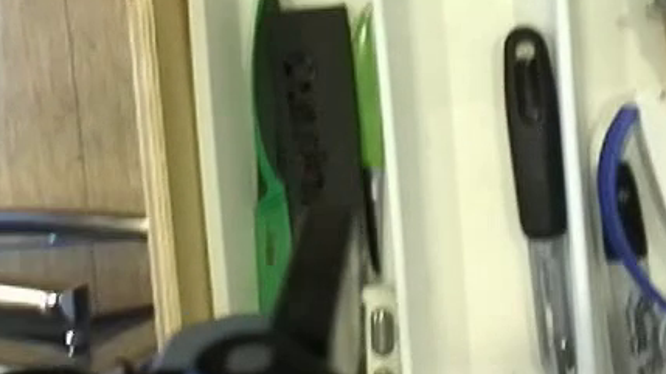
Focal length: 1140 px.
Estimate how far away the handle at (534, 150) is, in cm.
57.8
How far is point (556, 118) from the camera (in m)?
0.58
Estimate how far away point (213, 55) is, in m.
0.58
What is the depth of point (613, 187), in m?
0.57
